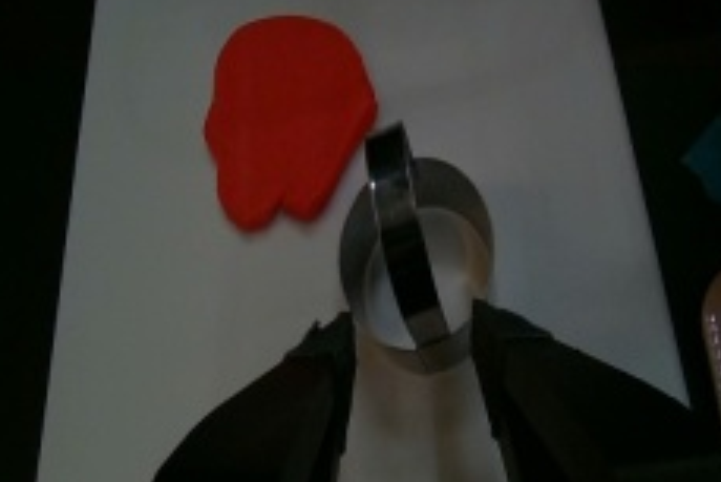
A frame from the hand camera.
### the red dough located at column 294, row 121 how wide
The physical width of the red dough located at column 294, row 121 comes out to 83 millimetres.

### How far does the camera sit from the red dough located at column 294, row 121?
From the viewpoint of this photo, the red dough located at column 294, row 121 is 229 millimetres away.

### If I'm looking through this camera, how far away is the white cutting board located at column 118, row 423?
From where the picture was taken, the white cutting board located at column 118, row 423 is about 219 millimetres away.

